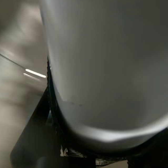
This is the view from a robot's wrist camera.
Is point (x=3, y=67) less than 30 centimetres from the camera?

No

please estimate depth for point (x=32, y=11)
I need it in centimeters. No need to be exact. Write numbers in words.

Fifty-one centimetres

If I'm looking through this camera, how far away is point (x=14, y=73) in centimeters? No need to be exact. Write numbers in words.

Fifty-two centimetres

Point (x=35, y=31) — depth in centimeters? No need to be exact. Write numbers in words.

Fifty-three centimetres

